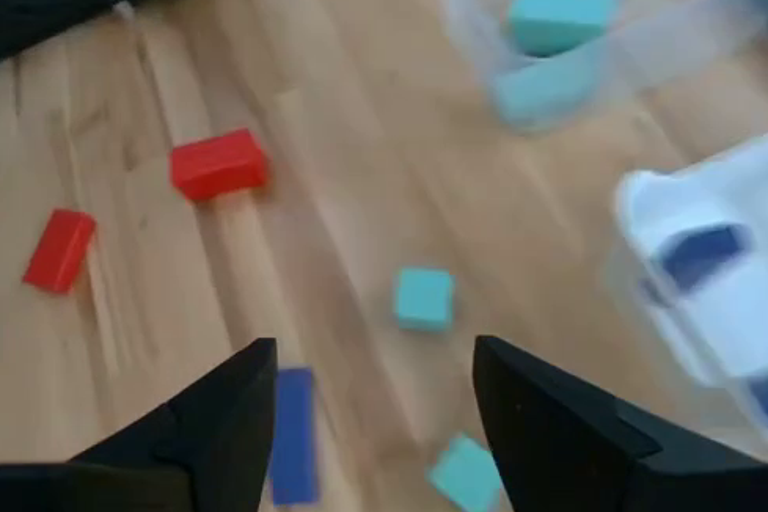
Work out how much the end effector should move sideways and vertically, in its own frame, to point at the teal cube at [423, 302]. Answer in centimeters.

It's 3.9 centimeters right and 6.1 centimeters down in the gripper's frame.

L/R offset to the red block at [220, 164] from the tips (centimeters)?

Maybe 8.8 centimeters left.

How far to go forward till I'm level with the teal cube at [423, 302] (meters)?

0.166 meters from the fingertips.

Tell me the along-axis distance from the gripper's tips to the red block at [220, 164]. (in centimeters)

Roughly 25.5 centimeters.

